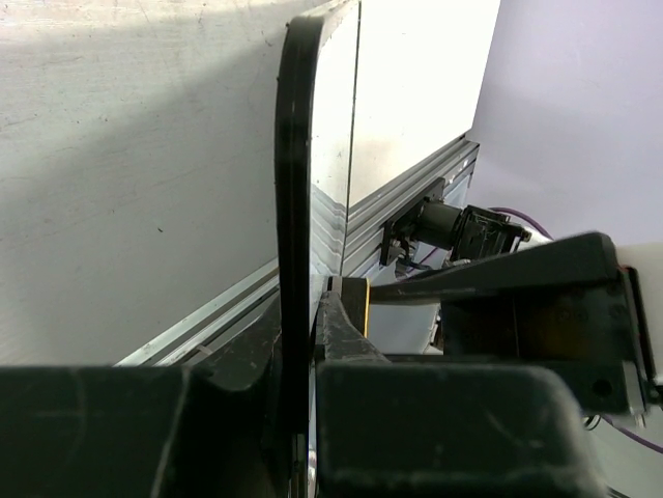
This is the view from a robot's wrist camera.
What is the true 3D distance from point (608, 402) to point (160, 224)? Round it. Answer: 0.22 m.
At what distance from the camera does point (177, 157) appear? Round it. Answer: 0.22 m.
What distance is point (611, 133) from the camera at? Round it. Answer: 0.66 m.
